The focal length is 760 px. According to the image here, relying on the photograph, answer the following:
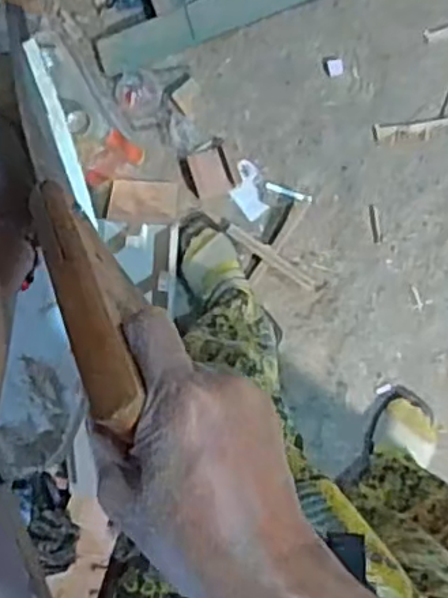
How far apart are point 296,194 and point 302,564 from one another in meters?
0.96

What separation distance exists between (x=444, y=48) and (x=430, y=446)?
603 mm

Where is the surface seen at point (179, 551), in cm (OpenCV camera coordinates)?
(-1.6, 8.6, 26.4)

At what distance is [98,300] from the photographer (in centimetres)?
29.0

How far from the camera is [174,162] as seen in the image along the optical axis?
1206mm

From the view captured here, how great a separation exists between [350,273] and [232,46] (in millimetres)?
399

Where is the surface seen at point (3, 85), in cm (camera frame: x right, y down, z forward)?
(-13.5, -13.1, 45.1)

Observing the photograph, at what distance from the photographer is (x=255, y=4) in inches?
45.47

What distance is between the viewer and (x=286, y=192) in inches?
46.99

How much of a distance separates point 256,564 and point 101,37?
1.08 metres

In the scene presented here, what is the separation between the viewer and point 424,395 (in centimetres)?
118.2

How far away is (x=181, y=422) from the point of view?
0.26 metres

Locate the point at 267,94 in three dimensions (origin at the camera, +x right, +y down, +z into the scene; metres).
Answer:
(0.067, -0.323, 1.190)

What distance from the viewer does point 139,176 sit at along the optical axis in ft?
3.97

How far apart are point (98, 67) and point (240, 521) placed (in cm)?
104.9

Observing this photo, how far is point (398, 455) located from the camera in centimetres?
113.4

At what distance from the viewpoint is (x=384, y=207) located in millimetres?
1184

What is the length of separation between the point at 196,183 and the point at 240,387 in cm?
96.1
